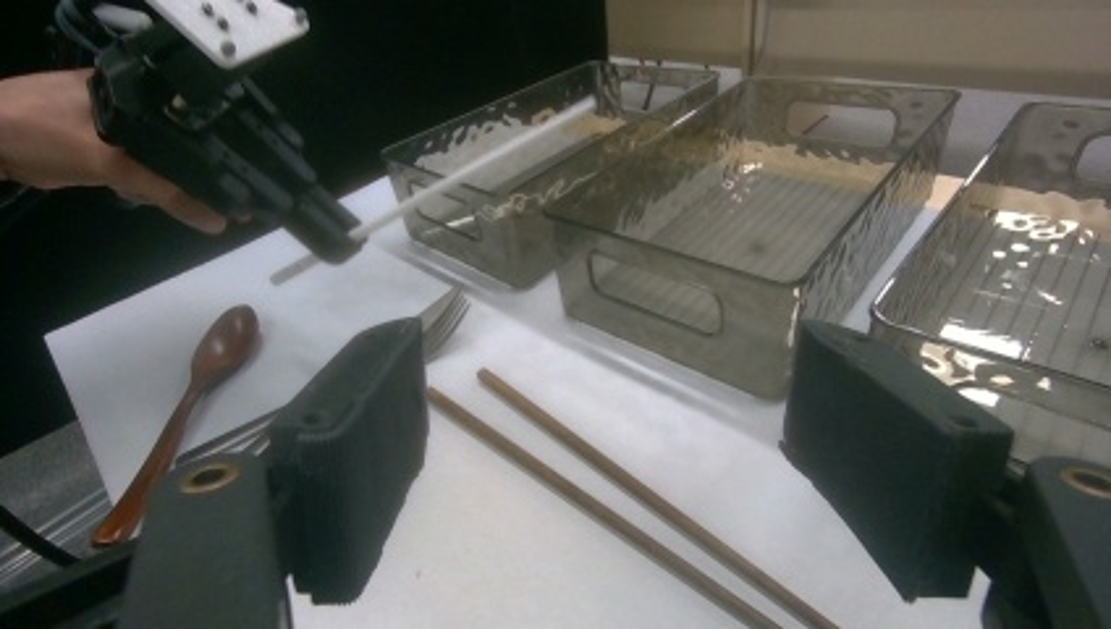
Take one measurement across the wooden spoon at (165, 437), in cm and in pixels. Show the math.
True size ≈ 17.0 cm
Edges: (94, 544), (251, 309)
Size in the image = √((251 − 94)² + (544 − 309)²) = 283 px
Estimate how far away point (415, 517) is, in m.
0.273
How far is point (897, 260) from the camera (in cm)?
36.9
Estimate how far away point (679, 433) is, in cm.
28.7
